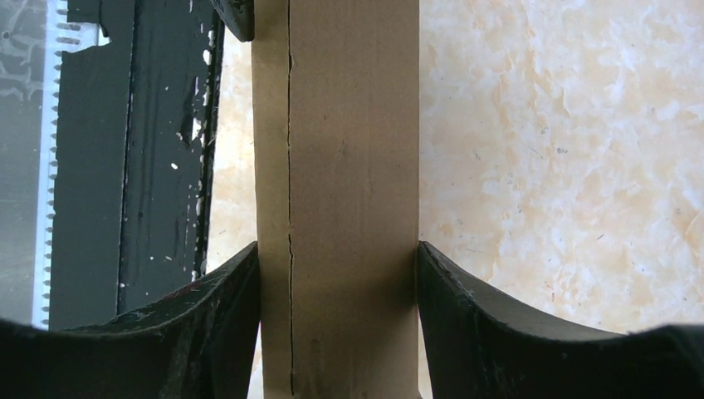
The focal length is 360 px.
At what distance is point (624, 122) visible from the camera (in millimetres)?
333

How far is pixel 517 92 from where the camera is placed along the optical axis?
0.323 meters

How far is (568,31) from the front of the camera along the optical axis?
1.062ft

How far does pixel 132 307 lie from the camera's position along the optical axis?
0.992ft

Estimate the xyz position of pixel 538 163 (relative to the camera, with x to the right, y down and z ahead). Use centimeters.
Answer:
(17.1, -3.5, 32.8)

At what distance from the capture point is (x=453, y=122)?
320 millimetres

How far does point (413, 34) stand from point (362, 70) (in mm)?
28

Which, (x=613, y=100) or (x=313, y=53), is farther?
(x=613, y=100)

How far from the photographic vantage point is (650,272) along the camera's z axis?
0.344 meters

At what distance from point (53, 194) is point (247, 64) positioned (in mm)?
191

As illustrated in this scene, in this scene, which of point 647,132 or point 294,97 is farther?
point 647,132

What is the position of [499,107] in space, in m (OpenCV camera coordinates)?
(0.132, -0.085, 0.322)

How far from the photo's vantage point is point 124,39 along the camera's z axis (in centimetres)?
28.7

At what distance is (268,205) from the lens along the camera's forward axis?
10.9 cm

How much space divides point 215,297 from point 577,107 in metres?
0.357

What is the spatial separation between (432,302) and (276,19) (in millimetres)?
102

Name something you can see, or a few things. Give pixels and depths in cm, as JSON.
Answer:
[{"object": "upright cardboard strip", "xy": [349, 199], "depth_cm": 11.5}]

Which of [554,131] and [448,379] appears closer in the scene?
[448,379]
